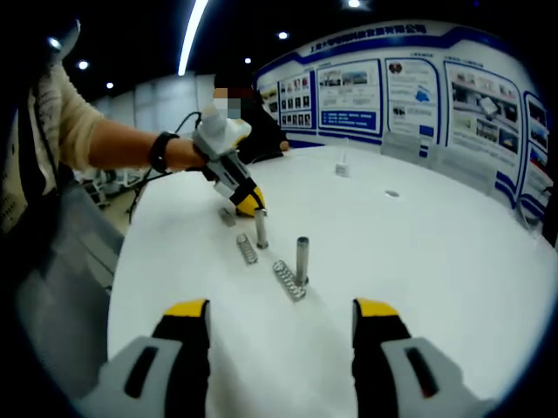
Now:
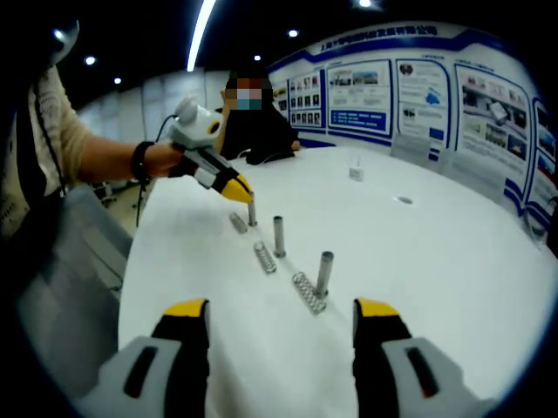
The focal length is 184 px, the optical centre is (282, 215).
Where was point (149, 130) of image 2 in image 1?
hidden
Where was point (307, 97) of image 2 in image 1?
[297, 98]
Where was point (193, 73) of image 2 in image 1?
[185, 77]
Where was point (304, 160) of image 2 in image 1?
[292, 160]
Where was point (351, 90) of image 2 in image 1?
[341, 90]
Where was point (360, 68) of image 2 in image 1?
[349, 68]
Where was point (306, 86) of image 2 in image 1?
[296, 88]
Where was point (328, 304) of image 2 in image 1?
[307, 290]
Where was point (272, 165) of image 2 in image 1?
[260, 166]
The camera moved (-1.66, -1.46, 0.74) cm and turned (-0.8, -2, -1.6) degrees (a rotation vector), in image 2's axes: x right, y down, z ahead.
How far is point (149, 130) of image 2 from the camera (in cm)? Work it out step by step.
Match in image 1: hidden, so can't triangulate
Depth by eye ≈ 307.5 cm
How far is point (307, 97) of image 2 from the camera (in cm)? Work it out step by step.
Match in image 1: (297, 98)
Lens distortion: too large to triangulate
Depth by eye ≈ 275.4 cm
